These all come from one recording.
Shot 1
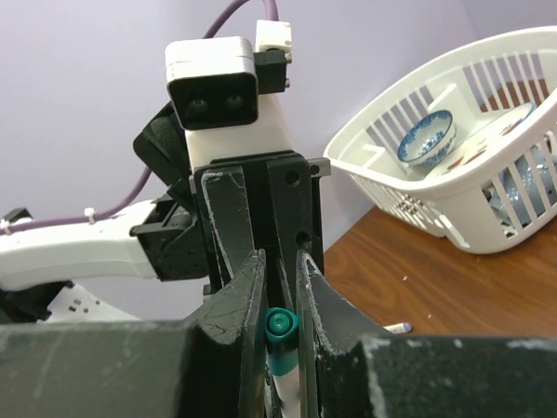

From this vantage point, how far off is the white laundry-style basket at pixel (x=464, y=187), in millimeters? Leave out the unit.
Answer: 399
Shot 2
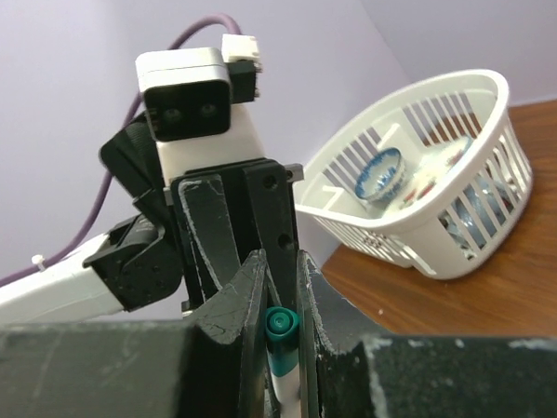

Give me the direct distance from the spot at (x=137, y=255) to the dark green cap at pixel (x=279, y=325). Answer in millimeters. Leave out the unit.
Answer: 202
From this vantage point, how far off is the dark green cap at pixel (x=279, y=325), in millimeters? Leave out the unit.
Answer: 114
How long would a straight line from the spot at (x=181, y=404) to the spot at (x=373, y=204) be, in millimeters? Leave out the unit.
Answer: 708
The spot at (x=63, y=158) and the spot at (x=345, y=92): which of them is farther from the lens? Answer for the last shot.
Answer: spot at (x=345, y=92)
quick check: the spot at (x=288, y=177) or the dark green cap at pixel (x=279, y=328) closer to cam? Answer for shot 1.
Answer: dark green cap at pixel (x=279, y=328)
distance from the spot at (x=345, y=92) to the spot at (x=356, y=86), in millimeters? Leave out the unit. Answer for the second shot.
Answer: 30
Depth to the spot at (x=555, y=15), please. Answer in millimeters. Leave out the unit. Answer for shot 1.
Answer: 613
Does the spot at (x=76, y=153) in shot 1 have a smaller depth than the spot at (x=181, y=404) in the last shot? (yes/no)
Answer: no
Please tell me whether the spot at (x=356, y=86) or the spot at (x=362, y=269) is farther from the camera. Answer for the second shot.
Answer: spot at (x=356, y=86)
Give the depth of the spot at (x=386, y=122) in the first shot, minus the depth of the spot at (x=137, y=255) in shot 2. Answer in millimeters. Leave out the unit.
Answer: 471
